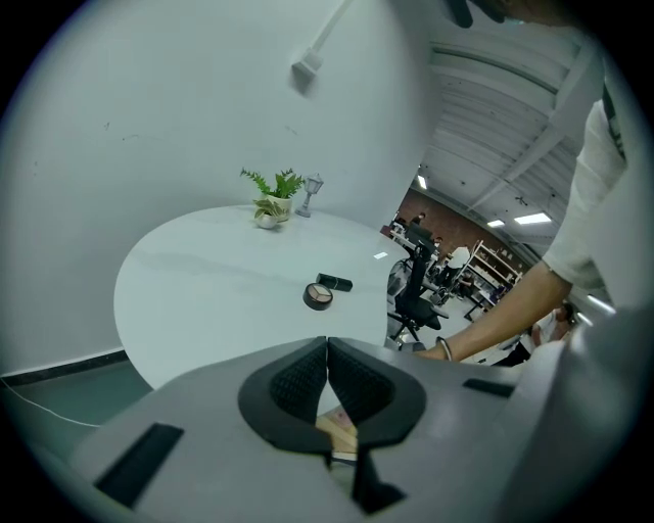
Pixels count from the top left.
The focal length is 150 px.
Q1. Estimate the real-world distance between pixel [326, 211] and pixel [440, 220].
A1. 493.7 cm

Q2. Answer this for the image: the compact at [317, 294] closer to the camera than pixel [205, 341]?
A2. no

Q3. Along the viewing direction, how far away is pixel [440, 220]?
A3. 412.3 cm

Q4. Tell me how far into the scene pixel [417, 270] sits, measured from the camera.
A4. 156.2 cm

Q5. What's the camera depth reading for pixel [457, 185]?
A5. 318.5 cm

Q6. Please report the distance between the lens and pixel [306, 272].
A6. 32.2 cm

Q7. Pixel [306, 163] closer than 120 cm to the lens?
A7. yes

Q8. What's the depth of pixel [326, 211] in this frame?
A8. 94.5 cm

